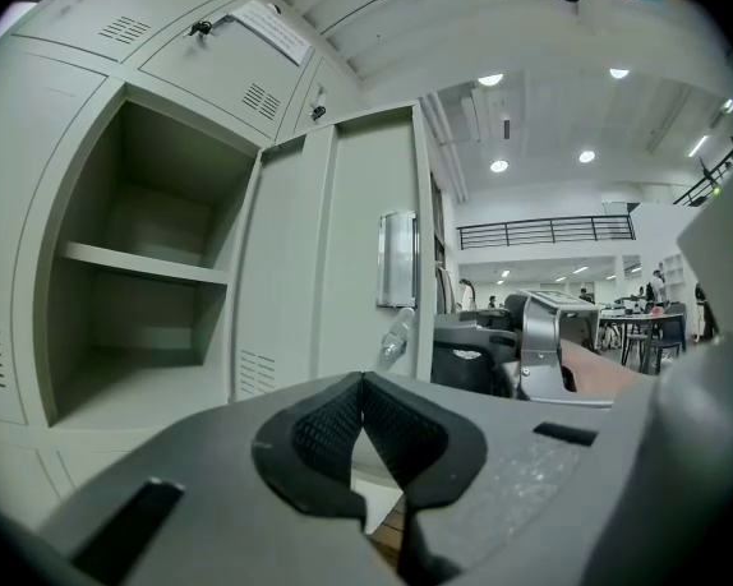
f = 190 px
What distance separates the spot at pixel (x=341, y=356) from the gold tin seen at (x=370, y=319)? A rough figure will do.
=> not in this picture
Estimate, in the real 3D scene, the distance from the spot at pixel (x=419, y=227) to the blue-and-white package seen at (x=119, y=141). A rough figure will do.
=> not in this picture
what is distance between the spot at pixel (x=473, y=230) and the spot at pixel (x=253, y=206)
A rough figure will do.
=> ~679 centimeters
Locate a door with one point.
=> (x=350, y=248)
